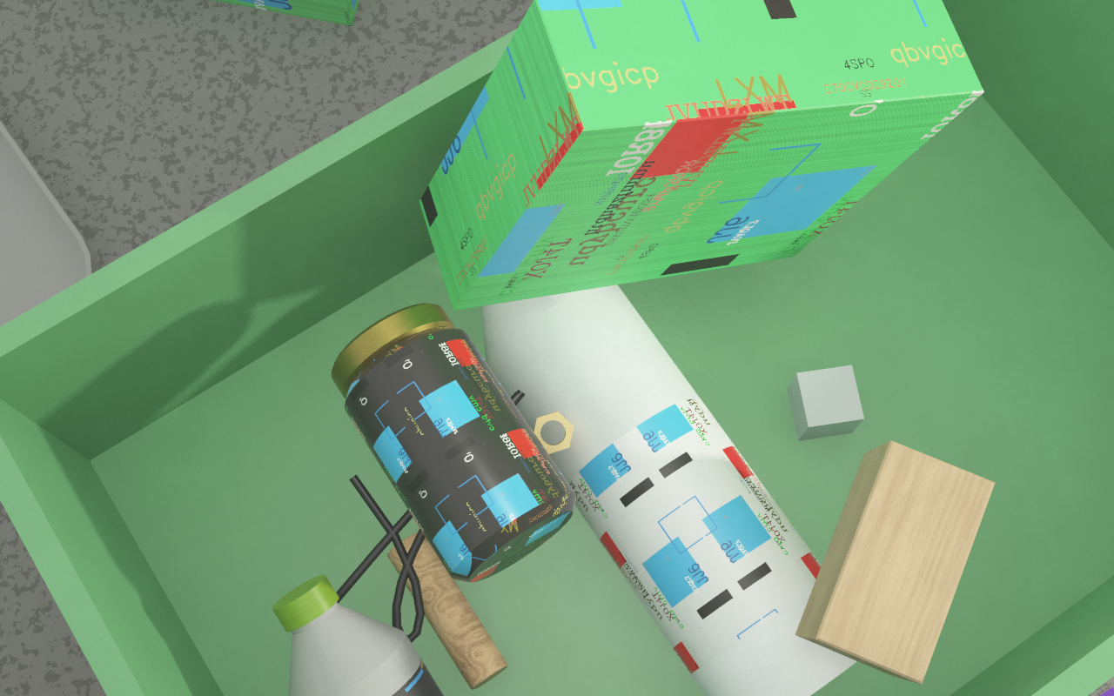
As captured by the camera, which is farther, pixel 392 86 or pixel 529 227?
pixel 392 86

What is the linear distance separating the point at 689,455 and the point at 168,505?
29.9 cm

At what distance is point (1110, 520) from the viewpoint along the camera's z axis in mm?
749

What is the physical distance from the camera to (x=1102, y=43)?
2.318 feet

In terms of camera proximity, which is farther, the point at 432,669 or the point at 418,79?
the point at 418,79

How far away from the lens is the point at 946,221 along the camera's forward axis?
805 mm

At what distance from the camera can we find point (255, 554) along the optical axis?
0.74 m

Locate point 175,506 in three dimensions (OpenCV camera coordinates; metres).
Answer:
(-0.215, 0.090, 0.748)

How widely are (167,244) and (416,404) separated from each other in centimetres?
13.7

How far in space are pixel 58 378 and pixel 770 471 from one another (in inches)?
15.17

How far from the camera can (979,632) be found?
0.73m

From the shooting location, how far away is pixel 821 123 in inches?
23.22

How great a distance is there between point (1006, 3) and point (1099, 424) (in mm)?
248

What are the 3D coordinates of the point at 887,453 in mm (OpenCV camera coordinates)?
(148, 48, 596)

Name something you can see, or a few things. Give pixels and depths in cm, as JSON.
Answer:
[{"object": "box", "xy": [682, 137], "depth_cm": 55.6}, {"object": "bottle", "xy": [665, 491], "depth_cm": 66.4}]

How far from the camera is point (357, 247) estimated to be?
2.385 ft

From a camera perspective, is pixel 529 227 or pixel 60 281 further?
pixel 60 281

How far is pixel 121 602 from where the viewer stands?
0.62 m
